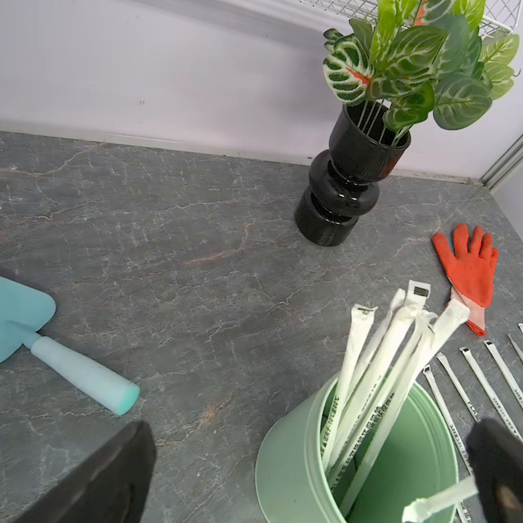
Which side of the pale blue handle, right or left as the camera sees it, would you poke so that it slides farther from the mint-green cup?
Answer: Right.
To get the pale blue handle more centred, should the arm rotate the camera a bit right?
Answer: No.
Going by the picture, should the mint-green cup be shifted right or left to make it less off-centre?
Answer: Left.
